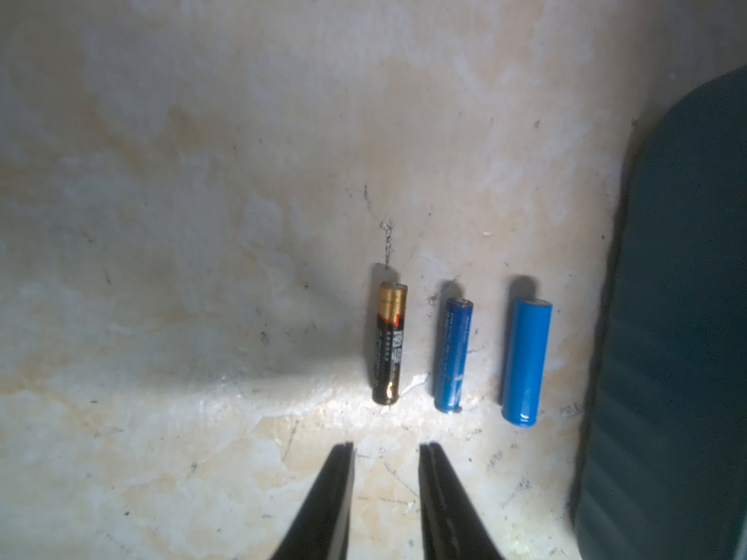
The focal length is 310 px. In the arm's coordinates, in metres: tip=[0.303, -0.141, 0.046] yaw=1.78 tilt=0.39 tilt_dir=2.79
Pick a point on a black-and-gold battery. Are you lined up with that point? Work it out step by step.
Black-and-gold battery: at (390, 345)
Where the gripper would land: (379, 402)
Error right in the picture ≈ 0.003 m
Error up in the picture ≈ 0.026 m
Picture right, in the arm's axes = (cos(yaw), sin(yaw)) = (cos(1.78), sin(1.78)) = (-0.208, 0.978)
Picture up, in the arm's axes = (-sin(yaw), cos(yaw)) = (-0.978, -0.208)
Move = error right · picture right + error up · picture up = 0.003 · (-0.208, 0.978) + 0.026 · (-0.978, -0.208) = (-0.026, -0.002) m
New position = tip + move = (0.303, -0.141) + (-0.026, -0.002) = (0.277, -0.143) m
Length of the move = √((-0.026)² + (-0.002)²) = 0.026 m
Lined up (within 0.02 m)? 0.026 ≥ 0.02, so no
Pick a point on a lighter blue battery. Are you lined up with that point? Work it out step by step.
Lighter blue battery: at (526, 360)
Where the gripper would land: (379, 402)
Error right in the picture ≈ 0.058 m
Error up in the picture ≈ 0.016 m
Picture right, in the arm's axes = (cos(yaw), sin(yaw)) = (cos(1.78), sin(1.78)) = (-0.208, 0.978)
Picture up, in the arm's axes = (-sin(yaw), cos(yaw)) = (-0.978, -0.208)
Move = error right · picture right + error up · picture up = 0.058 · (-0.208, 0.978) + 0.016 · (-0.978, -0.208) = (-0.028, 0.053) m
New position = tip + move = (0.303, -0.141) + (-0.028, 0.053) = (0.275, -0.088) m
Length of the move = √((-0.028)² + 0.053²) = 0.060 m
Lined up (within 0.02 m)? 0.060 ≥ 0.02, so no
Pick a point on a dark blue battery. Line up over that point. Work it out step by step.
Dark blue battery: at (453, 357)
Where the gripper would land: (379, 402)
Error right in the picture ≈ 0.027 m
Error up in the picture ≈ 0.019 m
Picture right, in the arm's axes = (cos(yaw), sin(yaw)) = (cos(1.78), sin(1.78)) = (-0.208, 0.978)
Picture up, in the arm's axes = (-sin(yaw), cos(yaw)) = (-0.978, -0.208)
Move = error right · picture right + error up · picture up = 0.027 · (-0.208, 0.978) + 0.019 · (-0.978, -0.208) = (-0.024, 0.022) m
New position = tip + move = (0.303, -0.141) + (-0.024, 0.022) = (0.279, -0.119) m
Length of the move = √((-0.024)² + 0.022²) = 0.033 m
Lined up before moving (within 0.02 m)? 0.033 ≥ 0.02, so no
